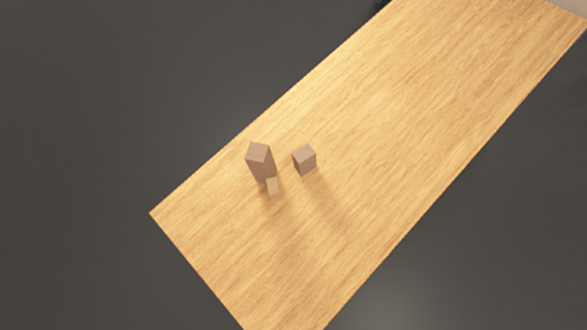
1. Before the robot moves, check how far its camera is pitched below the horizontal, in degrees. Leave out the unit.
66
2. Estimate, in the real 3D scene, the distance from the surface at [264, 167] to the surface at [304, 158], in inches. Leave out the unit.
5.6
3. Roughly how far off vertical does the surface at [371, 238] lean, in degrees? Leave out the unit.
90
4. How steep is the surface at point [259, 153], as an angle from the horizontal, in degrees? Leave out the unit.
0
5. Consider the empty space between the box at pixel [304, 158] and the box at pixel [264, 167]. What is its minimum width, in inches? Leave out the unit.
2.5
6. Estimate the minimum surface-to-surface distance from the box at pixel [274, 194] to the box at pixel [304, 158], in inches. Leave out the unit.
3.3
